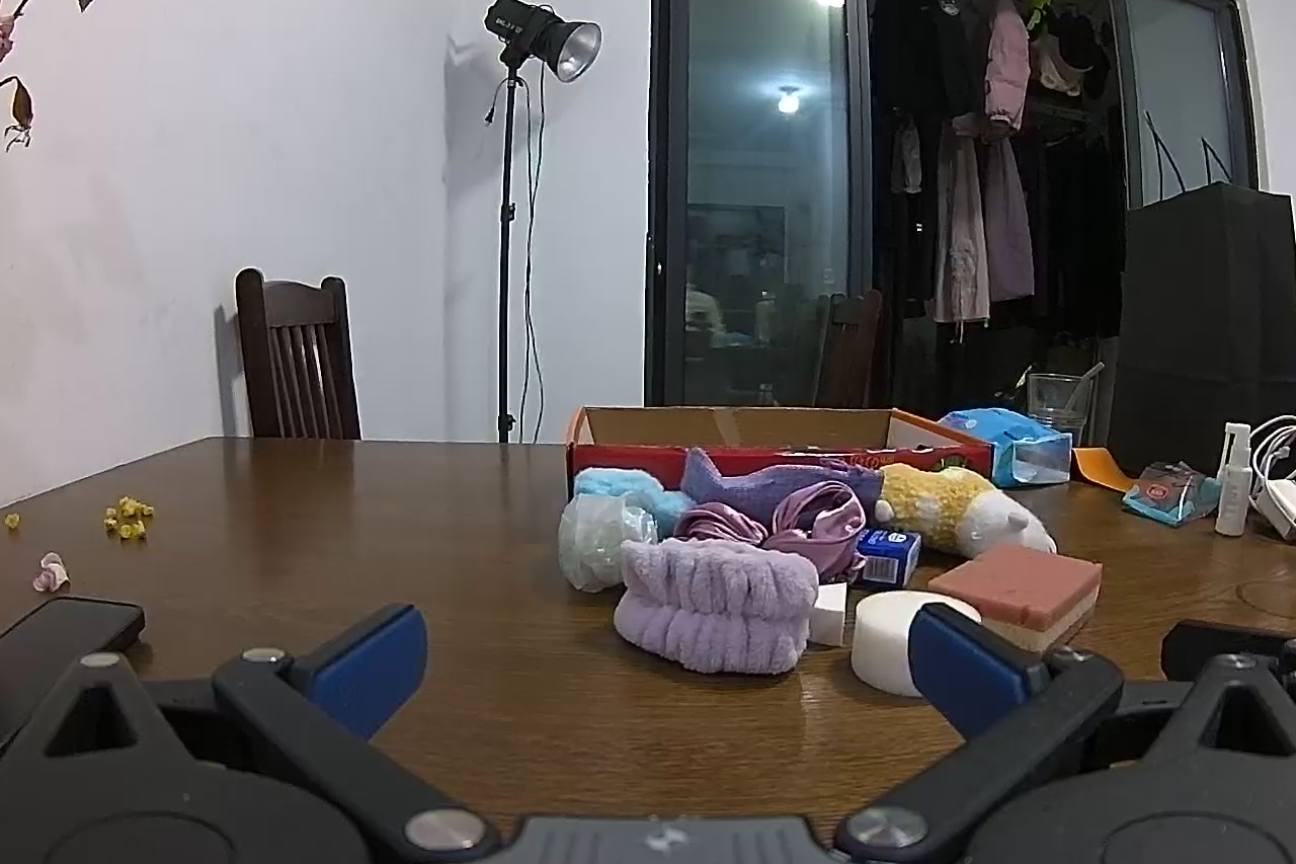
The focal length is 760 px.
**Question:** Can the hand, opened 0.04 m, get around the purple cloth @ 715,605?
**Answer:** No

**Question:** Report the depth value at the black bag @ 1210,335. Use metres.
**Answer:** Around 0.621 m

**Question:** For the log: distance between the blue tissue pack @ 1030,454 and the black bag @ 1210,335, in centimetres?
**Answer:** Around 23.4 cm

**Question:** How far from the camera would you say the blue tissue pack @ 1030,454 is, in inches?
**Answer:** Around 27.8 in

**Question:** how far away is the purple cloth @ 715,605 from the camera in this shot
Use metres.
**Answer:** Around 0.339 m

